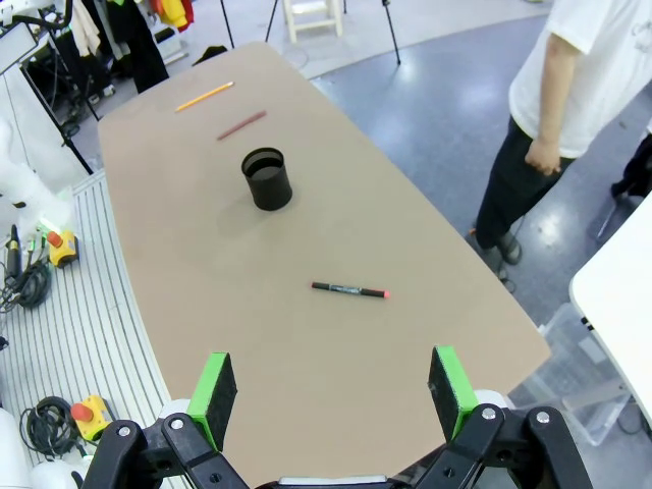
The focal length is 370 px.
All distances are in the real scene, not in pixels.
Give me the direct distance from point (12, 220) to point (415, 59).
Straight line: 2683 millimetres.

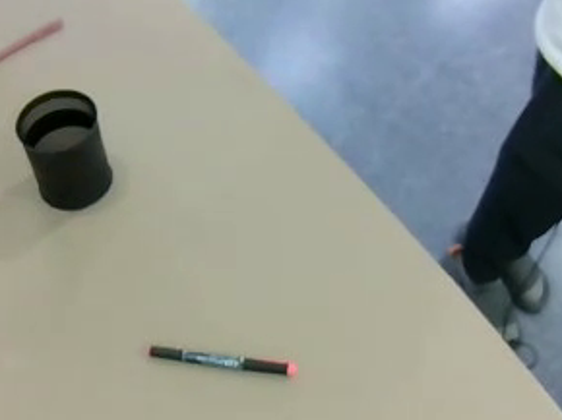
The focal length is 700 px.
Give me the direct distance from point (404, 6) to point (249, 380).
Straight line: 2015 millimetres.

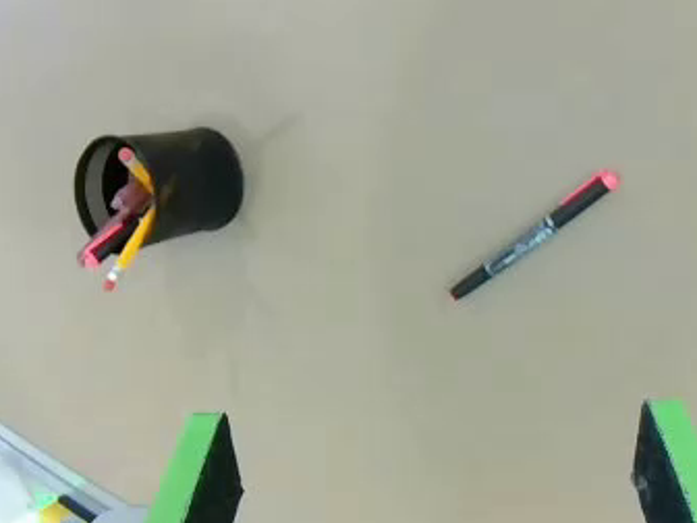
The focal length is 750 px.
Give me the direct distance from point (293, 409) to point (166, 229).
Straight line: 175 millimetres.

